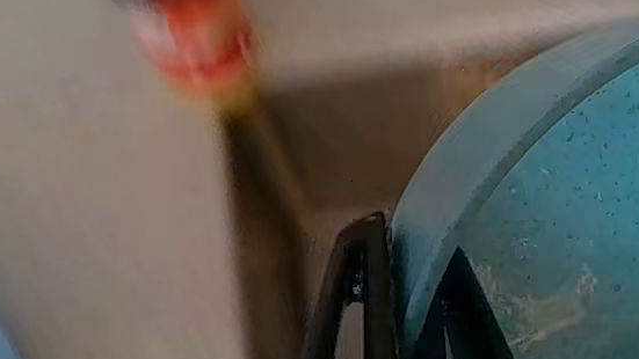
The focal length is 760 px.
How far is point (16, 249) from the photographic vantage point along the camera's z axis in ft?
1.12

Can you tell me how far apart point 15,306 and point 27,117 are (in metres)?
0.10

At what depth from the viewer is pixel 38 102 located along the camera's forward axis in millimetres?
376

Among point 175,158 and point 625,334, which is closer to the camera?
point 625,334

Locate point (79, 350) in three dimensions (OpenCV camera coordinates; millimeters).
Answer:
(-104, 74, 319)

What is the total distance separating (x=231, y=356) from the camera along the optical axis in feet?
1.02

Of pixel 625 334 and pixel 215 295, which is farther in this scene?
pixel 215 295

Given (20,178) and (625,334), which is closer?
(625,334)

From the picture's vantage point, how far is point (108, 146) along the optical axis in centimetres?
36.1

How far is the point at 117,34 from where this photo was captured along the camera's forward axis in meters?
0.39

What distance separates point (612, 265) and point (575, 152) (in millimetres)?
27

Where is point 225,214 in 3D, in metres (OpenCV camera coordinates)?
(-0.042, 0.016, 0.339)

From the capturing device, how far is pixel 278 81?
36.4cm

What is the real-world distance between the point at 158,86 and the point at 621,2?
22.2cm

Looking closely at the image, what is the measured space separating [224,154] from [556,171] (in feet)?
0.72

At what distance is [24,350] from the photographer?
0.32 meters

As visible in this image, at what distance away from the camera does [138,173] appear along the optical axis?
0.35 m

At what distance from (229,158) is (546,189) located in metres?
0.22

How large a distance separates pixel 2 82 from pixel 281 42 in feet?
0.46

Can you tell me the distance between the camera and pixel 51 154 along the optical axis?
0.36 m

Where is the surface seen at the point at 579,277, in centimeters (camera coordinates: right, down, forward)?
(5.6, 2.1, 16.0)
